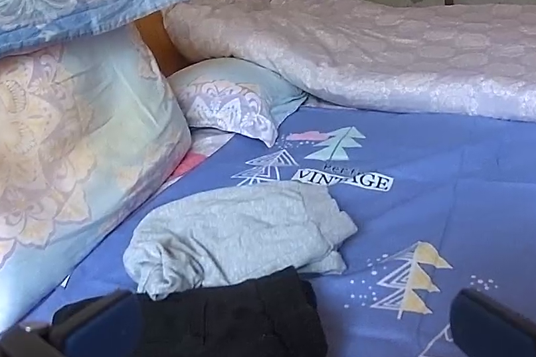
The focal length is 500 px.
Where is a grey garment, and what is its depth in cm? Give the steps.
Position in the image: (236, 237)
Edges: (123, 252), (353, 221)
Size in pixels = √((353 - 123)² + (252 - 221)²) = 232 px
Actual size ≈ 28.3 cm
Distance = focal length · actual size / size in pixels = 500 · 28.3 / 232 = 61.0 cm
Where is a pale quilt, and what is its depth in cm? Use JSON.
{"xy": [489, 62], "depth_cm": 105.6}
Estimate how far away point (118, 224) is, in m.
0.735
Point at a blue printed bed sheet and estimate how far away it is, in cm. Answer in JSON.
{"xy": [522, 247], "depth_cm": 57.7}
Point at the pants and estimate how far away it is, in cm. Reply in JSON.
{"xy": [233, 354], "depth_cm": 39.8}
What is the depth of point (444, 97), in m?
0.981
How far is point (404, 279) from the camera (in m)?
0.559
